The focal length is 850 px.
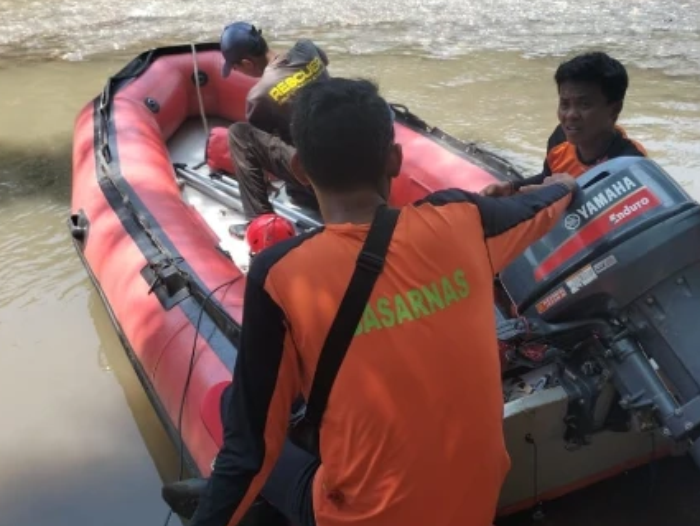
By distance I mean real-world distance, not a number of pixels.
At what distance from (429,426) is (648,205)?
0.80m

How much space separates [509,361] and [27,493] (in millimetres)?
1661

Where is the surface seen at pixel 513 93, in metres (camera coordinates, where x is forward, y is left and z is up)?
(6.55, -1.26, 1.31)

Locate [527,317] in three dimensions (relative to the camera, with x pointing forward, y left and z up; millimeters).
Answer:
(1998, -421, -129)

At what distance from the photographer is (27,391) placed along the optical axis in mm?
3300

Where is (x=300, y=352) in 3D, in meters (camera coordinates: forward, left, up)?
(1.36, 0.08, -0.14)

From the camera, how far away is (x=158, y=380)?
2.67 metres

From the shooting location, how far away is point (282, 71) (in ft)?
11.9

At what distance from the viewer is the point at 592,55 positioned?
2.23 metres

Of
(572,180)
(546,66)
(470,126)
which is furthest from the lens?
(546,66)

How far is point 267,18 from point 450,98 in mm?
3417

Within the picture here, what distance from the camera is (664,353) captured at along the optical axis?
1.78 m

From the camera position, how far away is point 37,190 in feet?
16.3

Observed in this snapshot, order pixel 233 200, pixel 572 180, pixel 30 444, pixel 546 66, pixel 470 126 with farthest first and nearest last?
1. pixel 546 66
2. pixel 470 126
3. pixel 233 200
4. pixel 30 444
5. pixel 572 180

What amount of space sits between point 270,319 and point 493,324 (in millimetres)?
388

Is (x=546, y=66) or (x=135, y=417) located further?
(x=546, y=66)

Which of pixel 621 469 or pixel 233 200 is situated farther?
pixel 233 200

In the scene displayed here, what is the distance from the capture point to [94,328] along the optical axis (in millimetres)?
3682

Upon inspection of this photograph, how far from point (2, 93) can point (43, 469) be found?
4.75 meters

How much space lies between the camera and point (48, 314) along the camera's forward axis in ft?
12.5

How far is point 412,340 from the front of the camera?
1.32m

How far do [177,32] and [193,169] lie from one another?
4.71m

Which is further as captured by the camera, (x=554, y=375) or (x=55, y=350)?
(x=55, y=350)
